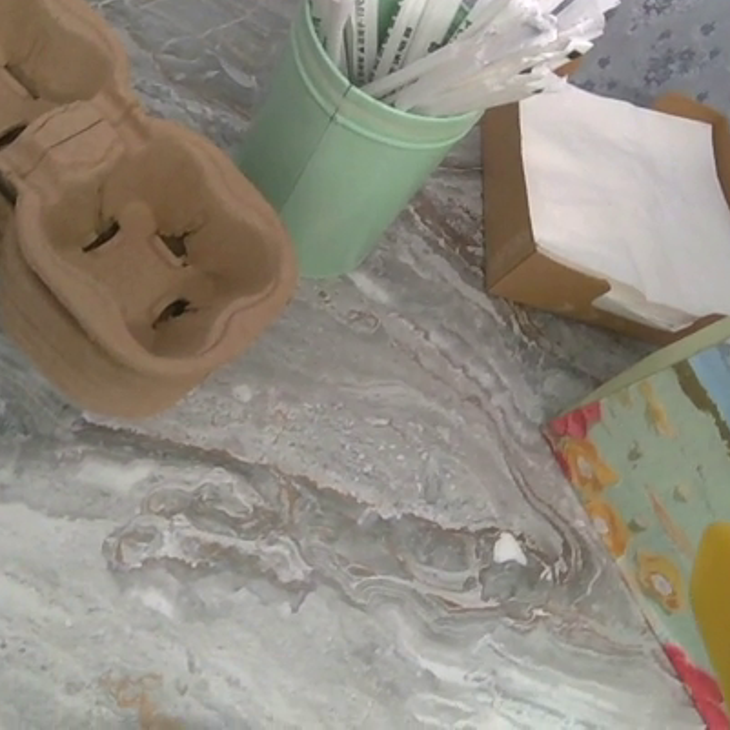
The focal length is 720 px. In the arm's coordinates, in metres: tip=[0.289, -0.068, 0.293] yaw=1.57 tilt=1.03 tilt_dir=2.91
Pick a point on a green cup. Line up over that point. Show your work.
Green cup: pixel (335, 157)
Spot straight below the gripper: (115, 671)
Error right in the picture: about 0.060 m
Error up in the picture: about 0.220 m
Picture right, in the arm's axes = (cos(yaw), sin(yaw)) = (cos(1.57), sin(1.57)) = (0.001, 1.000)
Picture up, in the arm's axes = (-sin(yaw), cos(yaw)) = (-1.000, 0.001)
Move = error right * picture right + error up * picture up = 0.060 * (0.001, 1.000) + 0.220 * (-1.000, 0.001) = (-0.220, 0.060) m
New position = tip + move = (0.289, -0.068) + (-0.220, 0.060) = (0.069, -0.008) m
Distance to move = sqrt((-0.220)^2 + 0.060^2) = 0.228 m
Lined up before moving (within 0.02 m)? 0.228 >= 0.02, so no
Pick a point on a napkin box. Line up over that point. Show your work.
Napkin box: pixel (525, 275)
Spot straight below the gripper: (115, 671)
Error right in the picture: about 0.224 m
Error up in the picture: about 0.236 m
Picture right, in the arm's axes = (cos(yaw), sin(yaw)) = (cos(1.57), sin(1.57)) = (0.001, 1.000)
Picture up, in the arm's axes = (-sin(yaw), cos(yaw)) = (-1.000, 0.001)
Move = error right * picture right + error up * picture up = 0.224 * (0.001, 1.000) + 0.236 * (-1.000, 0.001) = (-0.236, 0.224) m
New position = tip + move = (0.289, -0.068) + (-0.236, 0.224) = (0.053, 0.156) m
Distance to move = sqrt((-0.236)^2 + 0.224^2) = 0.325 m
Lined up before moving (within 0.02 m)? 0.325 >= 0.02, so no
